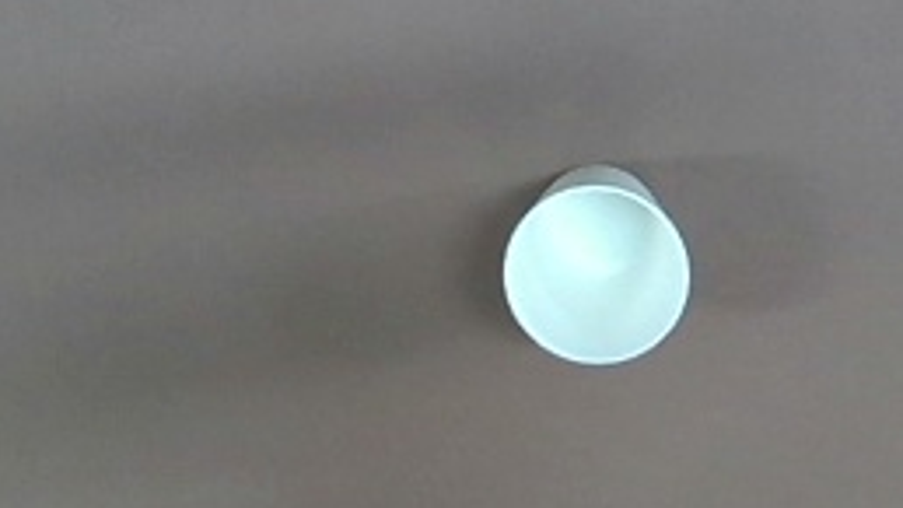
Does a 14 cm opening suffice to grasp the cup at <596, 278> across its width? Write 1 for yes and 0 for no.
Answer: 1
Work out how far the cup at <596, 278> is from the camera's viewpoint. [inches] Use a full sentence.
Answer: The camera is separated from the cup at <596, 278> by 22.4 in.
